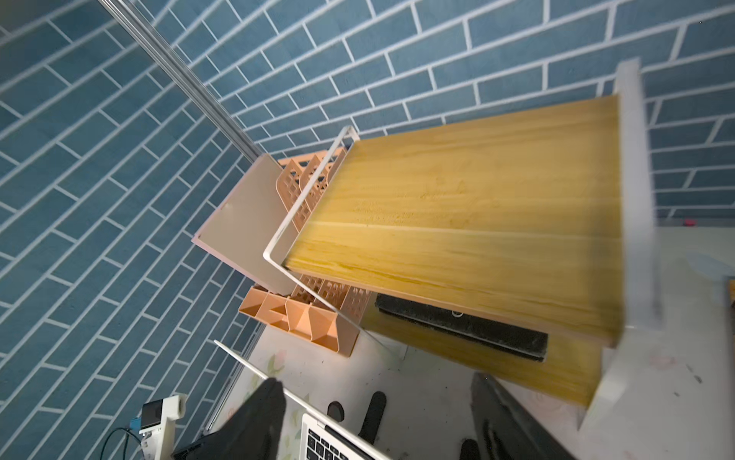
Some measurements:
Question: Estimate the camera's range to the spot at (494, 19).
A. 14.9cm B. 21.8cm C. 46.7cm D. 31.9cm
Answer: D.

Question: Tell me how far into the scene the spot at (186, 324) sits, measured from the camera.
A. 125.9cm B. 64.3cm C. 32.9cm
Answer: B.

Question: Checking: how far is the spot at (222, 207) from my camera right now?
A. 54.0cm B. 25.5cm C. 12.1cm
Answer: A.

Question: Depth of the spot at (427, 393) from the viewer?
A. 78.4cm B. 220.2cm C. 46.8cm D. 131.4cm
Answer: C.

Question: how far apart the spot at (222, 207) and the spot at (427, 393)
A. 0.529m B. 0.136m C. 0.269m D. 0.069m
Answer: A.

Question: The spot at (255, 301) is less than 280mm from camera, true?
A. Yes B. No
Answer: B.

